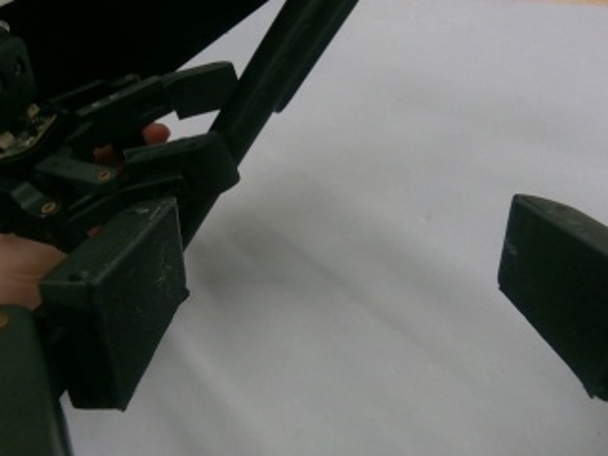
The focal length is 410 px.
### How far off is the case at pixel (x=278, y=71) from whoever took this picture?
approx. 15.1 centimeters

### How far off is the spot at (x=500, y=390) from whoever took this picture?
approx. 18.6 centimeters

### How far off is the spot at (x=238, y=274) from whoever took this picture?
approx. 28.3 centimeters

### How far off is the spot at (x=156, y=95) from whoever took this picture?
approx. 22.0 centimeters

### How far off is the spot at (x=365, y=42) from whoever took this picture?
approx. 41.5 centimeters

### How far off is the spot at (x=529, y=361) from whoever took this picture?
approx. 18.9 centimeters

